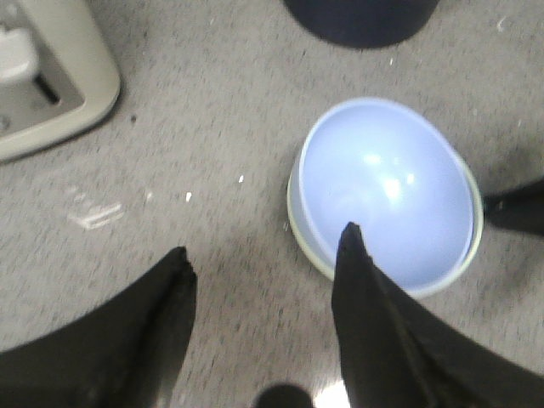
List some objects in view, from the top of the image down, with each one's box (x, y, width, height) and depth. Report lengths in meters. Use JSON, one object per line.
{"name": "beige plastic appliance", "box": [0, 0, 121, 161], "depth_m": 0.282}
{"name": "black cylindrical container", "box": [284, 0, 155, 48], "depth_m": 0.372}
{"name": "white bowl", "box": [287, 99, 197, 199], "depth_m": 0.342}

